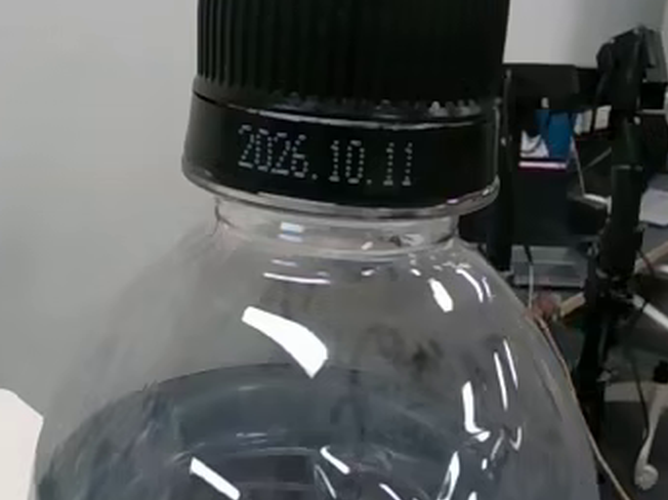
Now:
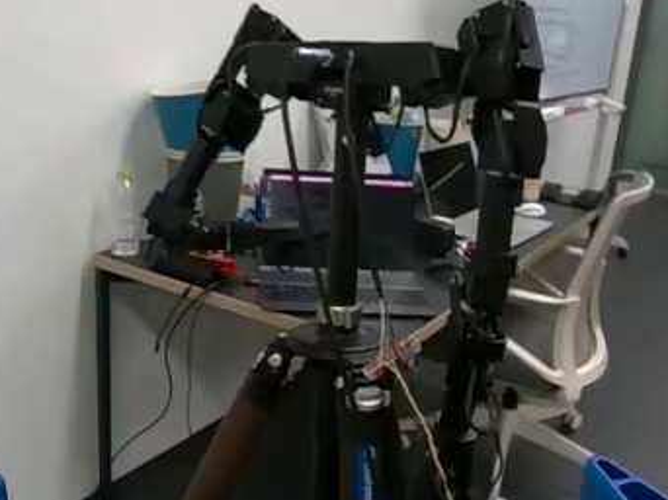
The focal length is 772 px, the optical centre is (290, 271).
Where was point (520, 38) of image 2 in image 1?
[647, 59]
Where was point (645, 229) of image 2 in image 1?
out of view
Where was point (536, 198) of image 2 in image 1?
out of view
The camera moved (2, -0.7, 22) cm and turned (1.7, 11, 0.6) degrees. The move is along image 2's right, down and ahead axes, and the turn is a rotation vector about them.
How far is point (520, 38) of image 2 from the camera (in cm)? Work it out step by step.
Same point in image 1: (647, 59)
Lens distortion: small
Corrected for the turn = (647, 59) rotated by (-1.7, -11, -0.6) degrees = (476, 94)
Shift in y = 94 - 38 = 56 px
Pixels from centre = 94 - 271 = -177 px
Depth = (focal length * move down - pixels from centre * move ahead) / shift = (772 * (-0.7) - (-177) * 22) / 56 = (-540.4 - (-3894)) / 56 = 3353.6 / 56 = 59.9 cm
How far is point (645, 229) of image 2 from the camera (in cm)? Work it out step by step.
Same point in image 1: out of view, so can't triangulate
Depth ≈ 536.3 cm
